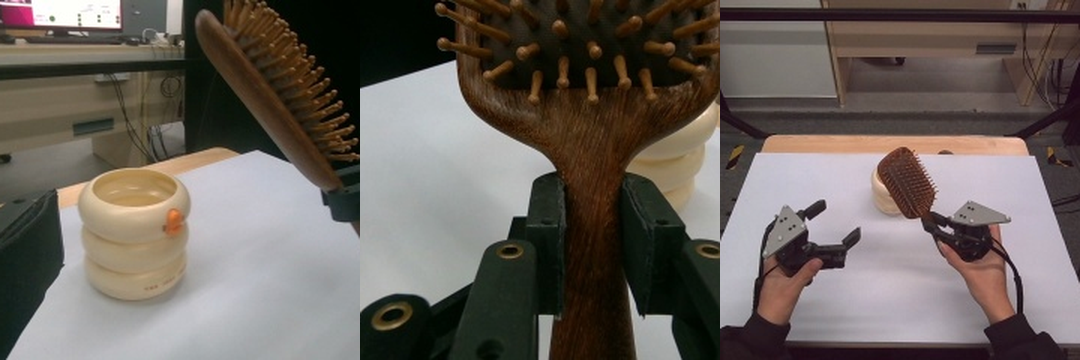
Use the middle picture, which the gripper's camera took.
- Estimate how far from the lens the spot at pixel (660, 275) is. A rough figure will do. Write numbers in words.
- Seventy-two millimetres.
- Estimate depth: the hairbrush located at (597, 225). A rough figure will do. Write numbers in words.
- Eighty-eight millimetres.
- Not the pixel distance, the real one: how far is the spot at pixel (384, 192) from the hairbrush located at (597, 225)? A rough figure will do. Write numbers in words.
- Two hundred seventy-seven millimetres.
- Quick check: how far is the spot at pixel (595, 248) from the spot at pixel (392, 126)? A rough figure will do. Write numbers in words.
- Three hundred seventy-nine millimetres.
- Judge whether the spot at pixel (620, 299) lies more than 40 millimetres away from the camera.
- Yes.
- Please report the distance between the lens and the spot at pixel (392, 126). A rough figure will do. Write numbers in words.
- Four hundred four millimetres.
- The spot at pixel (519, 159) vs the spot at pixel (595, 248): how much deeper into the scene is the first? A rough figure will do. Write numbers in words.
- Two hundred fifty-six millimetres.
- Quick check: how far is the spot at pixel (708, 92) from the spot at pixel (660, 275)? A rough figure will do. Write numbers in words.
- Fifty-two millimetres.
